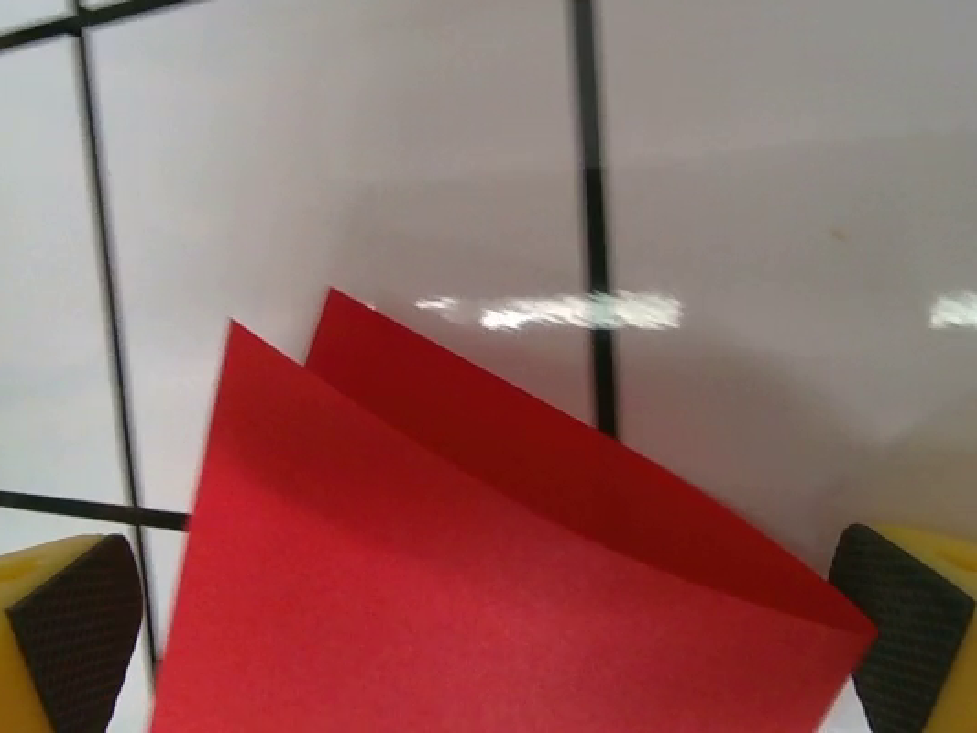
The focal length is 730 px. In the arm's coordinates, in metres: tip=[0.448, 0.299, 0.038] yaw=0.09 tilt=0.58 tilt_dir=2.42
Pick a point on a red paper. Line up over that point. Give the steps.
Red paper: at (424, 554)
Spot straight below the gripper: (524, 527)
Gap right in the picture ≈ -0.017 m
Gap up in the picture ≈ -0.006 m
Picture right, in the arm's axes = (cos(yaw), sin(yaw)) = (cos(0.09), sin(0.09)) = (0.996, 0.090)
Picture up, in the arm's axes = (-sin(yaw), cos(yaw)) = (-0.090, 0.996)
Move = gap right · picture right + gap up · picture up = -0.017 · (0.996, 0.090) + (-0.006) · (-0.090, 0.996) = (-0.016, -0.008) m
New position = tip + move = (0.448, 0.299) + (-0.016, -0.008) = (0.432, 0.291) m
Distance to move = √((-0.016)² + (-0.008)²) = 0.018 m
Lined up to begin with (within 0.02 m)? 0.018 < 0.02, so yes
